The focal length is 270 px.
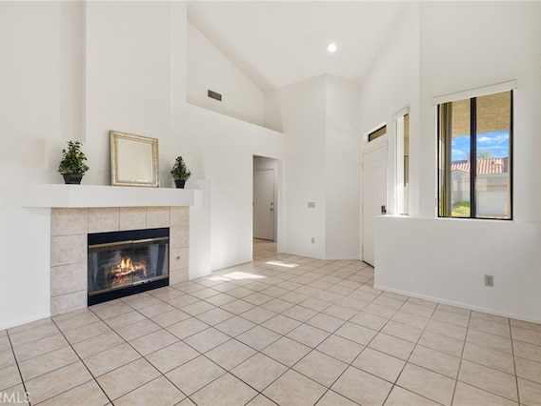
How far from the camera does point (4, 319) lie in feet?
8.74

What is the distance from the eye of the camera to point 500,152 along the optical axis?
9.40 ft

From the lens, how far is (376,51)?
14.9 feet

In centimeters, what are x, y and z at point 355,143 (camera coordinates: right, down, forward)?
(176, -122, 539)

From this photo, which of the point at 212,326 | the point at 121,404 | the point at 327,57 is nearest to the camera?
the point at 121,404

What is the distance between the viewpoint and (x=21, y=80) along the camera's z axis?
2.92 metres

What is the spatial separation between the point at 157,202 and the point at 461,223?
3759mm

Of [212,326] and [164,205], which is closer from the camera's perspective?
[212,326]

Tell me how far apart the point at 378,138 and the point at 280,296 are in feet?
10.2

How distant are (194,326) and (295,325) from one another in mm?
990

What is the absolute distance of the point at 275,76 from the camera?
575cm

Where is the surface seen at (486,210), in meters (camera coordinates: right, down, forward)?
(2.47, 0.08, 2.95)

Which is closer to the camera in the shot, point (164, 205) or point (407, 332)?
point (407, 332)

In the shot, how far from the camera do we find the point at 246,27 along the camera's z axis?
461 cm

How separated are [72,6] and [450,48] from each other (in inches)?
177

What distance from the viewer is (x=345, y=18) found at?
4.01 metres

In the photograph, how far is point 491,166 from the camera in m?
2.92

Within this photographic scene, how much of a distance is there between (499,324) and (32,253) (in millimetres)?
4757

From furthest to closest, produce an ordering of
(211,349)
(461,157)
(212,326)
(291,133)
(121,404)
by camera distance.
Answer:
(291,133) → (461,157) → (212,326) → (211,349) → (121,404)

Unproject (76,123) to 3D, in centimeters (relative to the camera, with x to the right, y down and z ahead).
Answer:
(-232, -96, 330)

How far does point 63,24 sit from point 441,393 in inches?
198

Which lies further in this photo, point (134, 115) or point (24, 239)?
point (134, 115)

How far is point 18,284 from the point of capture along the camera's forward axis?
2.75m
